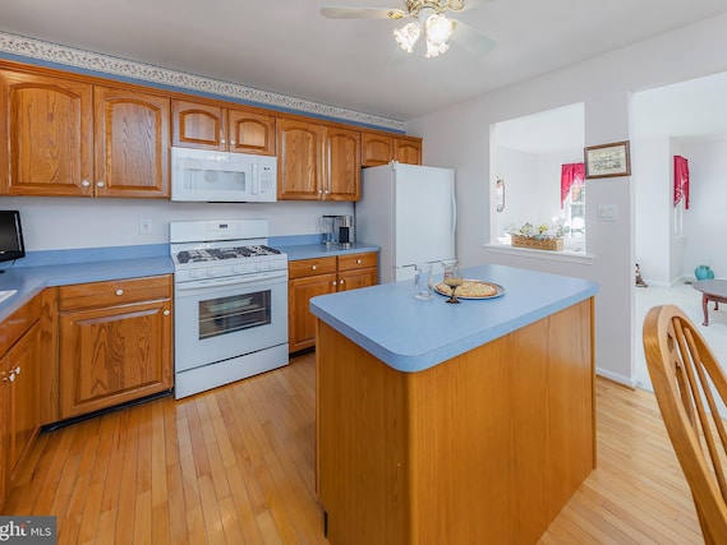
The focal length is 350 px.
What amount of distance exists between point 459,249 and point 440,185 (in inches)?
27.3

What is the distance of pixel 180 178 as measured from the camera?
8.55 feet

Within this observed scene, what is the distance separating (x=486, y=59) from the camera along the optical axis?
2552 mm

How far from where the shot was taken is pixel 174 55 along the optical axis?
259 cm

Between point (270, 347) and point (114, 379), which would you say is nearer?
point (114, 379)

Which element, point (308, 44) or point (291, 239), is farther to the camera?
point (291, 239)

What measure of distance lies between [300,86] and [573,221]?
5490mm

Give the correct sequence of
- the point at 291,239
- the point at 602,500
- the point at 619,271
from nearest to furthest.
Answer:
the point at 602,500 < the point at 619,271 < the point at 291,239

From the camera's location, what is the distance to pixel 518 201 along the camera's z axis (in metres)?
6.42

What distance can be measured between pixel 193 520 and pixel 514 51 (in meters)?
3.26

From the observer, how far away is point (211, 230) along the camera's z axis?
9.82 ft

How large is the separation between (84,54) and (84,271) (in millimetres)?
1548

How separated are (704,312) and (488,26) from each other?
3.81 m

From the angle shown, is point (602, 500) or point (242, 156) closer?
point (602, 500)

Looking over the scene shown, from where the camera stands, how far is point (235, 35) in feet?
7.52

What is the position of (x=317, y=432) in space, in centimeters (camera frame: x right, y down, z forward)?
(-18, 65, 145)

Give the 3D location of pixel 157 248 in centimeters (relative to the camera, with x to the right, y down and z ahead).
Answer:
(-162, -19, 285)

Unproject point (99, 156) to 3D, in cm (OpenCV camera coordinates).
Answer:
(-170, -75, 235)

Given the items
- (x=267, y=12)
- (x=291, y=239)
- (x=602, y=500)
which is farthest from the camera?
(x=291, y=239)

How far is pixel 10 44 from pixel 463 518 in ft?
11.6

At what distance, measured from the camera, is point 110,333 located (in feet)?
7.25

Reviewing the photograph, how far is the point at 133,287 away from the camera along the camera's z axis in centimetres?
226

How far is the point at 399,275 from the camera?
3294 millimetres
